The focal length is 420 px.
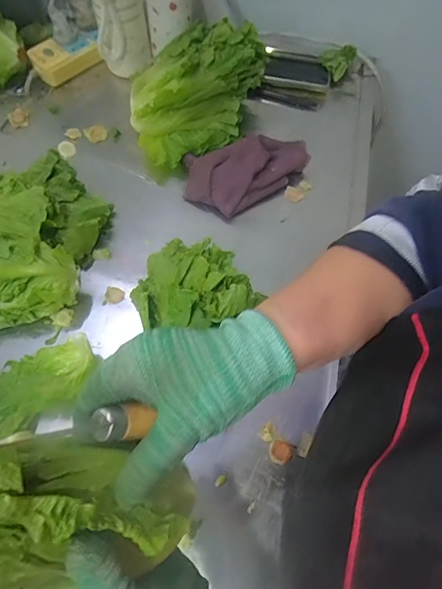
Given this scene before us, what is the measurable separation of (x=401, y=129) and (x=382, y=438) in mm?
802

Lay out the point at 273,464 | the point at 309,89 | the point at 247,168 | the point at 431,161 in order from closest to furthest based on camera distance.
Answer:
the point at 273,464 → the point at 247,168 → the point at 309,89 → the point at 431,161

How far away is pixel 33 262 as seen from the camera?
1.445 feet

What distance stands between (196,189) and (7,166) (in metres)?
0.285

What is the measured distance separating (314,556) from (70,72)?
2.326 ft

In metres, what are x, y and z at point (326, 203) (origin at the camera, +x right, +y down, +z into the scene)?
(0.148, -0.127, 0.593)

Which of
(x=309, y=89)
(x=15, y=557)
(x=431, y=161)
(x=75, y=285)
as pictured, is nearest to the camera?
(x=15, y=557)

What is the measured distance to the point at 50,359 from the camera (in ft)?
1.516

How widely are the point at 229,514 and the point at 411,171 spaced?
87.1 centimetres

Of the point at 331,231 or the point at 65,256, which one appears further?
the point at 331,231

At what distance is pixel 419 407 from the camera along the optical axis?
22.6 cm

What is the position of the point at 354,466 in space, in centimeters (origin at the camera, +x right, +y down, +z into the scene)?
(7.9, 10.3, 25.1)

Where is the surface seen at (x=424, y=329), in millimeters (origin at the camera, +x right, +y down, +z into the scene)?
(117, 20, 242)

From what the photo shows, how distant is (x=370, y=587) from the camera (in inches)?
7.59

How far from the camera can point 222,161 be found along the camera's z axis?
1.899 feet

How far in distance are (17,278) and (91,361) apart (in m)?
0.118

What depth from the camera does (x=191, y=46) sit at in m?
0.620

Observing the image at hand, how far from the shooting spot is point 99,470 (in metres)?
0.220

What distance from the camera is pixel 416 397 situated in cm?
22.9

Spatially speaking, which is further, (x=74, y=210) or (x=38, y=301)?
(x=74, y=210)

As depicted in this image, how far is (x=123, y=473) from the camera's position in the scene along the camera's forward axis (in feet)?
0.704

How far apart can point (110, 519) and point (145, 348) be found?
87 mm

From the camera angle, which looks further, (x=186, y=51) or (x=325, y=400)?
(x=186, y=51)
